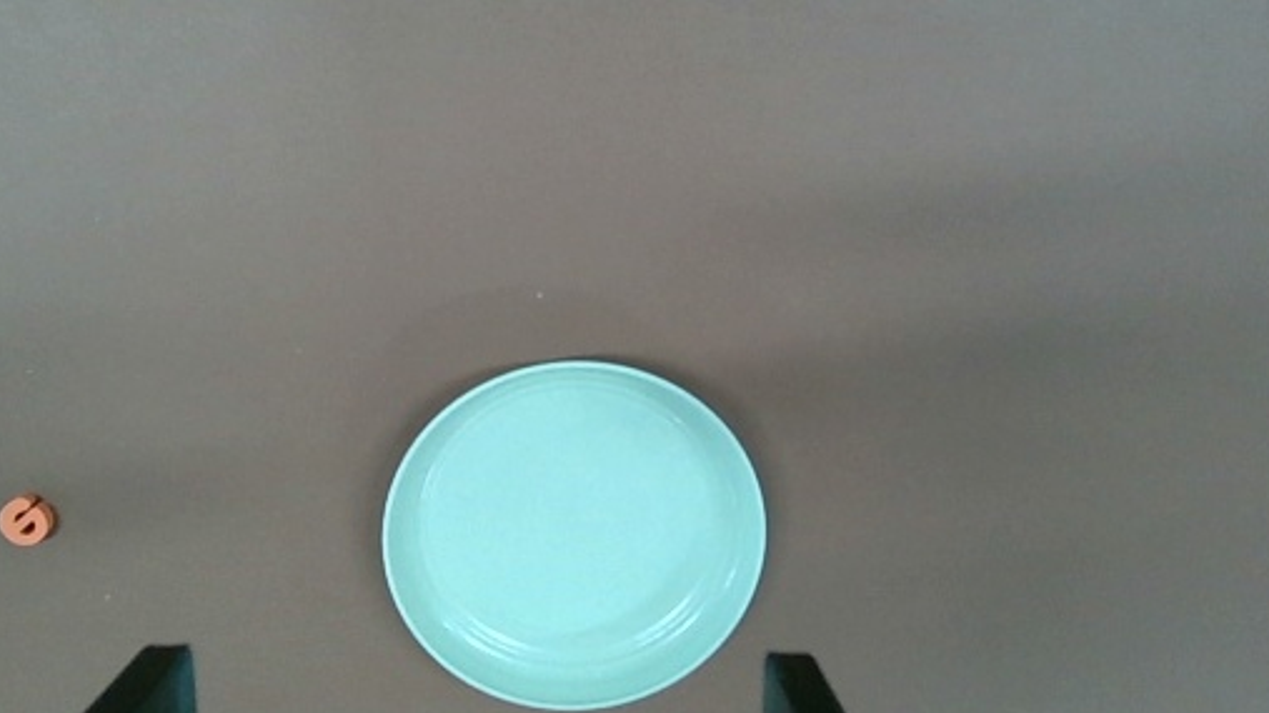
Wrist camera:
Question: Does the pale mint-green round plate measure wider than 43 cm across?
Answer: No

